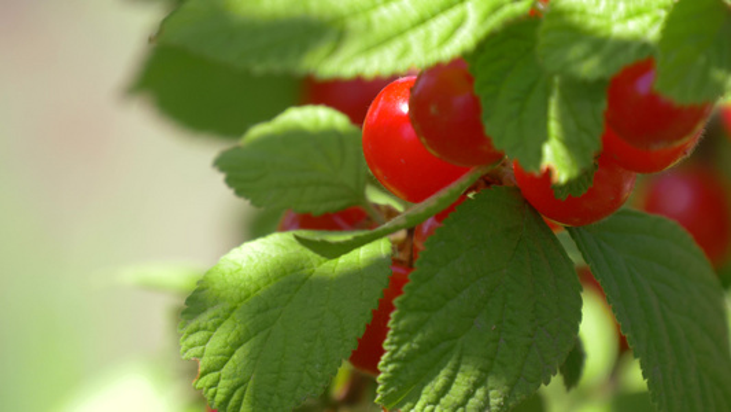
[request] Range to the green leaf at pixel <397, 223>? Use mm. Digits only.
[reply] 114
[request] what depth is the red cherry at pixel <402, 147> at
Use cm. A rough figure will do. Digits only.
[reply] 13
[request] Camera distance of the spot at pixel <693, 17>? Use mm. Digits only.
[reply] 104
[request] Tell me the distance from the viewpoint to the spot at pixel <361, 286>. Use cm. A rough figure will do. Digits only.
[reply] 12
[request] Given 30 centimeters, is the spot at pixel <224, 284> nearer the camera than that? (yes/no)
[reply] yes
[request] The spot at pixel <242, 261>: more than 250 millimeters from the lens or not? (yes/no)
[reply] no
